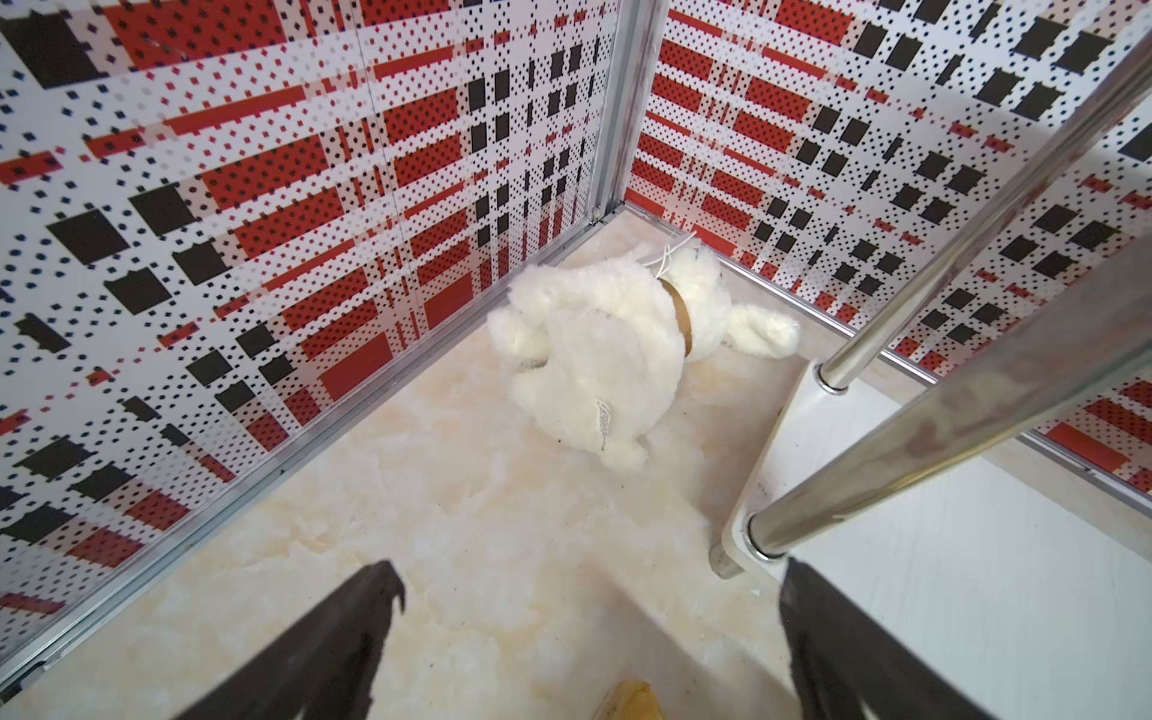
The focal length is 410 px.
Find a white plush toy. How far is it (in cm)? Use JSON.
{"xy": [602, 328], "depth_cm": 27.8}
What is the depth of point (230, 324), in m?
0.270
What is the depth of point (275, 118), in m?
0.231
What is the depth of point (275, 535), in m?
0.280
